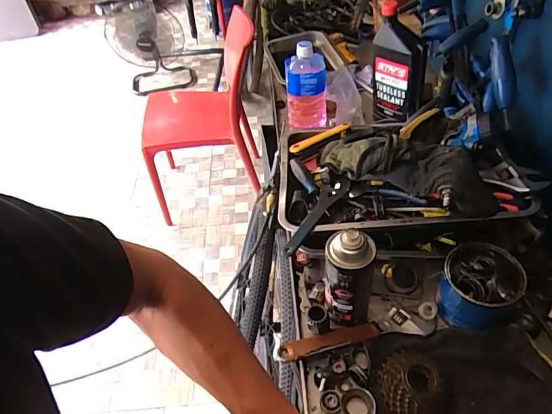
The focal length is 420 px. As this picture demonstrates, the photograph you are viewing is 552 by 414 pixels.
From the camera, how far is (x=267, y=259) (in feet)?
3.620

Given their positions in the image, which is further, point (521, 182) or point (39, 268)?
point (521, 182)

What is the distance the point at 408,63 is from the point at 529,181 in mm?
329

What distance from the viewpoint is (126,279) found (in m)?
0.374

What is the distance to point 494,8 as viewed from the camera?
28.64 inches

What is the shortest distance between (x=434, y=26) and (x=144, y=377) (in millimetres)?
1373

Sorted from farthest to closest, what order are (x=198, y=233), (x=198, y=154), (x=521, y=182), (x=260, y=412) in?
(x=198, y=154) → (x=198, y=233) → (x=521, y=182) → (x=260, y=412)

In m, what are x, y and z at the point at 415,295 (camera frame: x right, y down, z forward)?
(0.220, 0.140, 0.655)

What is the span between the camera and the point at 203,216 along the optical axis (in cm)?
199.8

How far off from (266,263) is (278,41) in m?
0.634

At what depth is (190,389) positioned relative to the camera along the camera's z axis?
54.95 inches

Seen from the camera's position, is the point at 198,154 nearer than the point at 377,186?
No

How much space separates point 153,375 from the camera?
4.732 ft

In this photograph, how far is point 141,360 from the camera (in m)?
1.467

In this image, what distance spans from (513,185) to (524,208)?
0.040 m

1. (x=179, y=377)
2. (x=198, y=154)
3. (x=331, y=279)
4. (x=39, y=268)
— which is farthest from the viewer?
(x=198, y=154)

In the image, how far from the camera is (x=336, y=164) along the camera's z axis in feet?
2.378

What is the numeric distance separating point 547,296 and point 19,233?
2.194 ft

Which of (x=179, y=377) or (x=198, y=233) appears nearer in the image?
(x=179, y=377)

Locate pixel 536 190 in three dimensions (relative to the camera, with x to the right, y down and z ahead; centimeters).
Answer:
(38.8, -2.5, 61.9)

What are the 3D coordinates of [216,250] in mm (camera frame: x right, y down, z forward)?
(-266, 194, 1847)

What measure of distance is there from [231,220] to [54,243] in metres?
1.679

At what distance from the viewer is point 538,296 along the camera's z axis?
0.617 m
